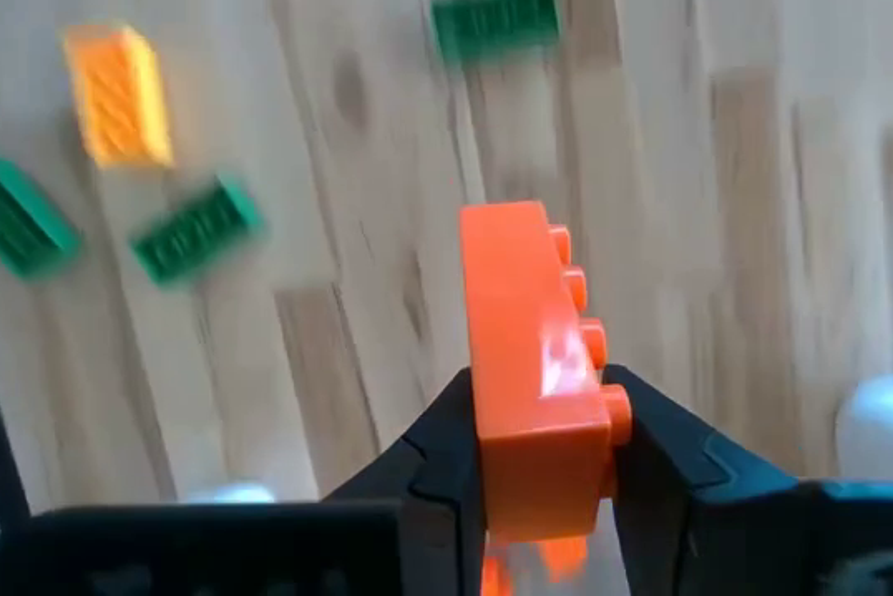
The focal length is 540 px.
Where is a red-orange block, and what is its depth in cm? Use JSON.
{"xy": [551, 415], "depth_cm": 7.9}
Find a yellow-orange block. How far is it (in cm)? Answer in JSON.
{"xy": [112, 62], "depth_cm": 27.9}
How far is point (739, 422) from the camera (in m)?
0.33
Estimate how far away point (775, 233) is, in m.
0.31
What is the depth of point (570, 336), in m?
0.09
